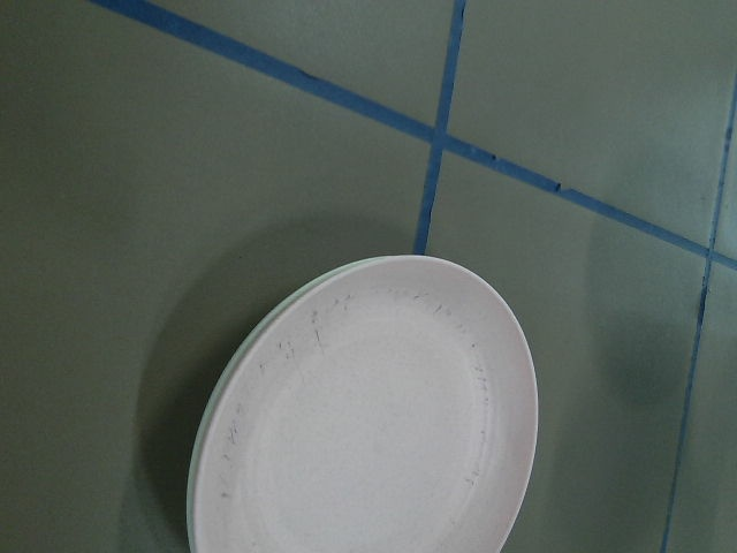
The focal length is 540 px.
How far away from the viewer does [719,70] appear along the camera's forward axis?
1.774ft

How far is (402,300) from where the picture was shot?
0.31 meters

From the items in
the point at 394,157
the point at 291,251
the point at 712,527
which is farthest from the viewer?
the point at 712,527

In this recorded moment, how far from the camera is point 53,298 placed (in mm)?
227

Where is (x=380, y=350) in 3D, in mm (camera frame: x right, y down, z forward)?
(7, 41, 310)

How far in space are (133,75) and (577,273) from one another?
34.5 centimetres

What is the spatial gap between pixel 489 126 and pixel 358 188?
116 millimetres

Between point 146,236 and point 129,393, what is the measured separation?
73 mm

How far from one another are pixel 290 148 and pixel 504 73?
175mm

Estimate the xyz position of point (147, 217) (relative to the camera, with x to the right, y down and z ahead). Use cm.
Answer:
(-10.1, -2.9, 24.6)

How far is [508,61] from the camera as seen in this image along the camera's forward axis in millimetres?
369

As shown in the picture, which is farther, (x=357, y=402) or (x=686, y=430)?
(x=686, y=430)

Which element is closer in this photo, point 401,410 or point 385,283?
point 385,283

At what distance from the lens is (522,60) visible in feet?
1.24

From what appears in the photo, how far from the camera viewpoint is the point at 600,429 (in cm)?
46.7

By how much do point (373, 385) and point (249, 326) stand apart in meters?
0.08

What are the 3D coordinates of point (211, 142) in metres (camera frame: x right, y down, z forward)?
(-0.076, -0.067, 0.259)

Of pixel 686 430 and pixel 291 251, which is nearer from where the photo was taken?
pixel 291 251

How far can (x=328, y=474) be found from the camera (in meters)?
0.30

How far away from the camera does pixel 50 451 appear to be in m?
0.23

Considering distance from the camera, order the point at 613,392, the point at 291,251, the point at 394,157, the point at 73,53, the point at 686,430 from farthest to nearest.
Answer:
the point at 686,430 → the point at 613,392 → the point at 394,157 → the point at 291,251 → the point at 73,53

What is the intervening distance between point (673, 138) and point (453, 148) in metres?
0.28

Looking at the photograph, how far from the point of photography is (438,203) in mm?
343
